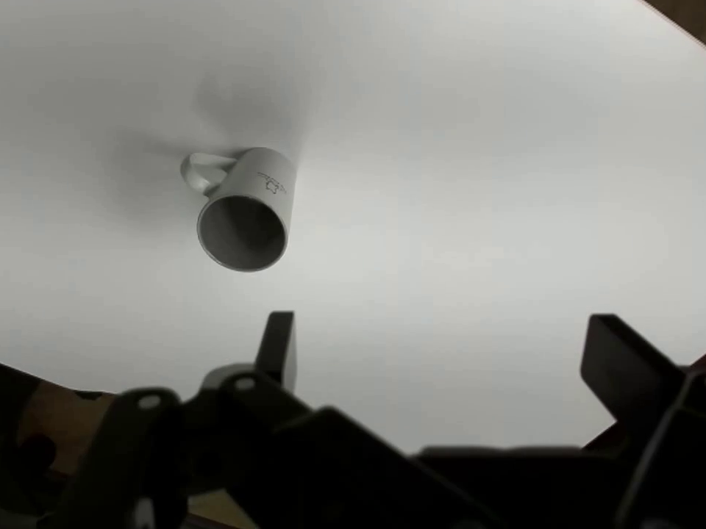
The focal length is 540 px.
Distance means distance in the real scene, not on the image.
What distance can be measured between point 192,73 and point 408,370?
47.8cm

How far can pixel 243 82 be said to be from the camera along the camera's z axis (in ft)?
1.765

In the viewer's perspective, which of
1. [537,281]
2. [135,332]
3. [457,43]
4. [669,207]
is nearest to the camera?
[457,43]

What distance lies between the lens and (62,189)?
614 millimetres

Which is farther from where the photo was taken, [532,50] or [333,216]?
[333,216]

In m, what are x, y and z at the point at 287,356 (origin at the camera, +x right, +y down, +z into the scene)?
(-0.016, 0.023, 0.133)

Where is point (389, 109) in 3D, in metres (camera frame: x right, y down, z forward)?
(0.037, -0.158, 0.550)

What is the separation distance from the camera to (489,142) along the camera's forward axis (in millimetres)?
567

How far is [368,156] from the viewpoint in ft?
1.904

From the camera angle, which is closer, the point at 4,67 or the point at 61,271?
the point at 4,67

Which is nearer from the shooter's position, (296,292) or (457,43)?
(457,43)

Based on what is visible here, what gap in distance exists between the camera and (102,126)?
0.568 metres

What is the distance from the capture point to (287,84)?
538 mm

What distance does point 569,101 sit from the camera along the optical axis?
54.0 centimetres

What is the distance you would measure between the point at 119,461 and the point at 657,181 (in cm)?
63.1

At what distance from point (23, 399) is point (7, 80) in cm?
132.4

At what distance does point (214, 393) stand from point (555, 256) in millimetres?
601

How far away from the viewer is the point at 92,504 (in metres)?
0.081

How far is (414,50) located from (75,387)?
0.694 metres

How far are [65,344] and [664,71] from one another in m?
0.806

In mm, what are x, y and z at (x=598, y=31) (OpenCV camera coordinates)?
(225, -214, 502)

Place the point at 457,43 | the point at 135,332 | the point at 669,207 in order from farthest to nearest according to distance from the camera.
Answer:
the point at 135,332 > the point at 669,207 > the point at 457,43

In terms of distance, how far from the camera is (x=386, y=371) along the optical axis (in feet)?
2.527
